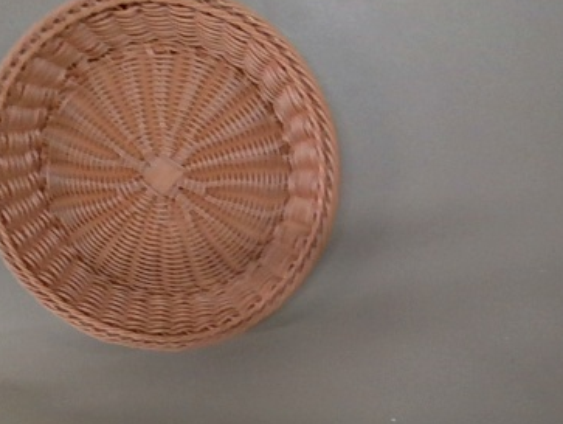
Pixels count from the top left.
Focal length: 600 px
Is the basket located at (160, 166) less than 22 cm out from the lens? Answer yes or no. no
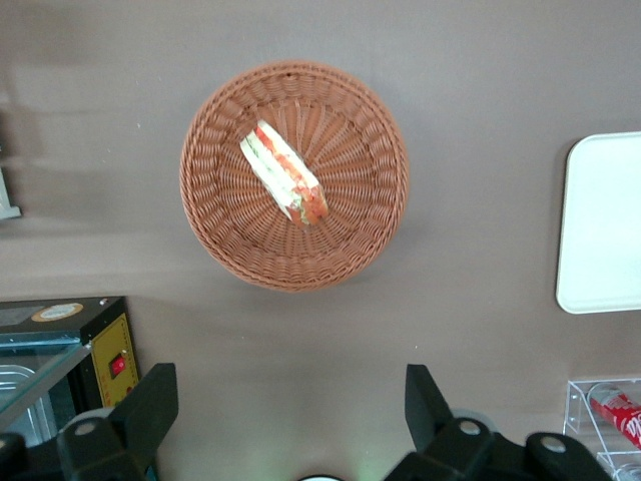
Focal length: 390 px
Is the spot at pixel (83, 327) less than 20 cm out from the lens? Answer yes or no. no
